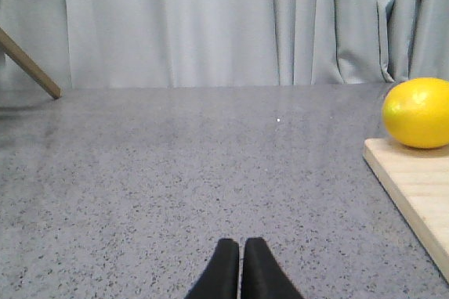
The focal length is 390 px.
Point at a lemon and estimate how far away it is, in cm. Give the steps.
Location: (426, 111)
Edges: (427, 77), (427, 148)
Span in the image = 148 − 77 = 71 px
Actual span ≈ 6.3 cm
Depth = focal length × actual span ÷ span in the image = 390 × 6.3 ÷ 71 = 34.6 cm
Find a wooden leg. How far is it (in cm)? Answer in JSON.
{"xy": [0, 37], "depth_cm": 50.3}
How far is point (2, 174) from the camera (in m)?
0.388
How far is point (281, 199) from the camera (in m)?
0.327
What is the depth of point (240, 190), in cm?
34.5
